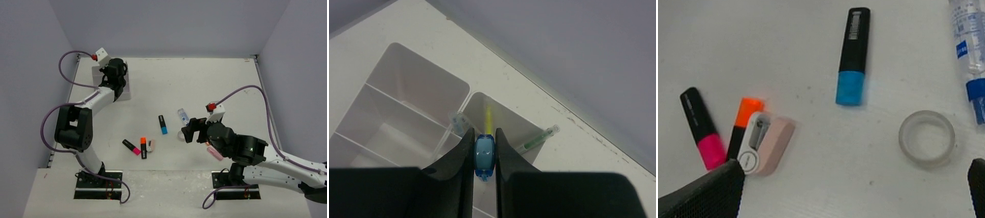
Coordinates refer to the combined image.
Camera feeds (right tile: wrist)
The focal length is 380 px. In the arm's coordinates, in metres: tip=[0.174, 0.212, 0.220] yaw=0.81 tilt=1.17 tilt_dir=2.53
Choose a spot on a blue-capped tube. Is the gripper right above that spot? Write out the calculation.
Blue-capped tube: at (971, 47)
Going straight down, the gripper lands at: (938, 195)
Offset right in the image ≈ 0.041 m
Offset up in the image ≈ 0.124 m
Image right, in the arm's axes = (cos(yaw), sin(yaw)) = (cos(0.81), sin(0.81)) = (0.689, 0.724)
Image up, in the arm's axes = (-sin(yaw), cos(yaw)) = (-0.724, 0.689)
Move = offset right × image right + offset up × image up = 0.041 × (0.689, 0.724) + 0.124 × (-0.724, 0.689) = (-0.062, 0.115) m
New position = tip + move = (0.174, 0.212) + (-0.062, 0.115) = (0.112, 0.327) m
Distance to move = √((-0.062)² + 0.115²) = 0.131 m
Lined up (within 0.02 m)? 0.131 ≥ 0.02, so no
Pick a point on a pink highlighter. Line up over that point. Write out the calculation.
Pink highlighter: at (702, 128)
Going straight down, the gripper lands at: (938, 195)
Offset right in the image ≈ -0.253 m
Offset up in the image ≈ 0.078 m
Image right, in the arm's axes = (cos(yaw), sin(yaw)) = (cos(0.81), sin(0.81)) = (0.689, 0.724)
Image up, in the arm's axes = (-sin(yaw), cos(yaw)) = (-0.724, 0.689)
Move = offset right × image right + offset up × image up = -0.253 × (0.689, 0.724) + 0.078 × (-0.724, 0.689) = (-0.231, -0.129) m
New position = tip + move = (0.174, 0.212) + (-0.231, -0.129) = (-0.057, 0.083) m
Distance to move = √((-0.231)² + (-0.129)²) = 0.265 m
Lined up before the move (within 0.02 m)? 0.265 ≥ 0.02, so no
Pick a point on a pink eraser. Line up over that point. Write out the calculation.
Pink eraser: at (767, 146)
Going straight down, the gripper lands at: (938, 195)
Offset right in the image ≈ -0.164 m
Offset up in the image ≈ 0.050 m
Image right, in the arm's axes = (cos(yaw), sin(yaw)) = (cos(0.81), sin(0.81)) = (0.689, 0.724)
Image up, in the arm's axes = (-sin(yaw), cos(yaw)) = (-0.724, 0.689)
Move = offset right × image right + offset up × image up = -0.164 × (0.689, 0.724) + 0.050 × (-0.724, 0.689) = (-0.149, -0.084) m
New position = tip + move = (0.174, 0.212) + (-0.149, -0.084) = (0.025, 0.128) m
Distance to move = √((-0.149)² + (-0.084)²) = 0.171 m
Lined up before the move (within 0.02 m)? 0.171 ≥ 0.02, so no
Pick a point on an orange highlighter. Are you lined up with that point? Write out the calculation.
Orange highlighter: at (743, 120)
Going straight down, the gripper lands at: (938, 195)
Offset right in the image ≈ -0.199 m
Offset up in the image ≈ 0.081 m
Image right, in the arm's axes = (cos(yaw), sin(yaw)) = (cos(0.81), sin(0.81)) = (0.689, 0.724)
Image up, in the arm's axes = (-sin(yaw), cos(yaw)) = (-0.724, 0.689)
Move = offset right × image right + offset up × image up = -0.199 × (0.689, 0.724) + 0.081 × (-0.724, 0.689) = (-0.196, -0.088) m
New position = tip + move = (0.174, 0.212) + (-0.196, -0.088) = (-0.022, 0.124) m
Distance to move = √((-0.196)² + (-0.088)²) = 0.215 m
Lined up (within 0.02 m)? 0.215 ≥ 0.02, so no
